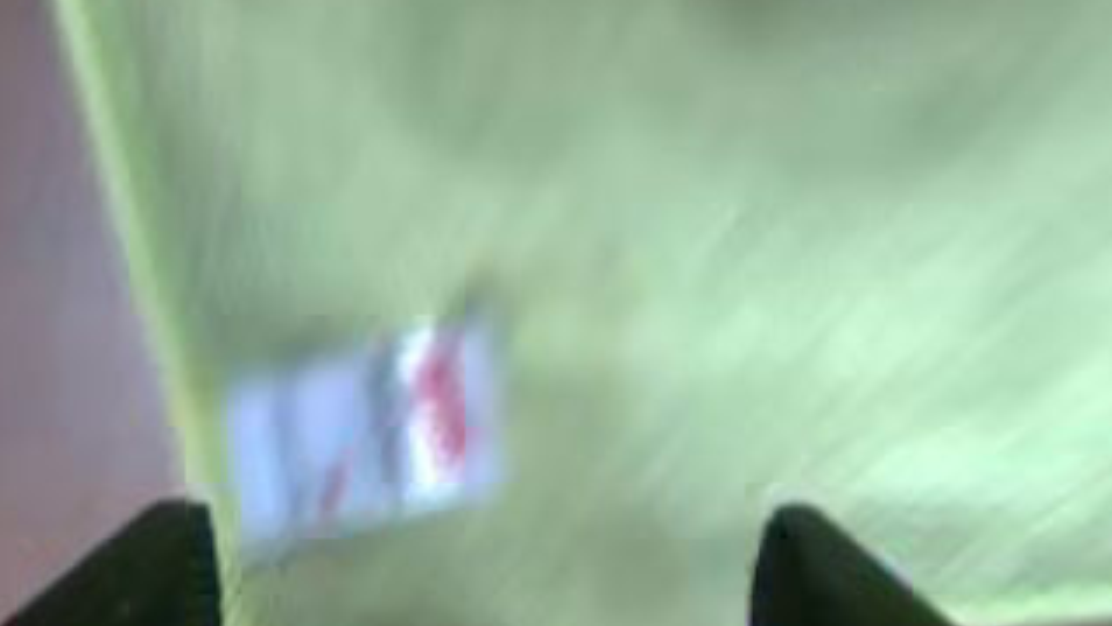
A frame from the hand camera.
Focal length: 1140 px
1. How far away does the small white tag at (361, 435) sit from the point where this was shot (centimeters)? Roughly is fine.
I'd say 16 cm.
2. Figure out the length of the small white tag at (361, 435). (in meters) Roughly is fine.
It's about 0.04 m long.
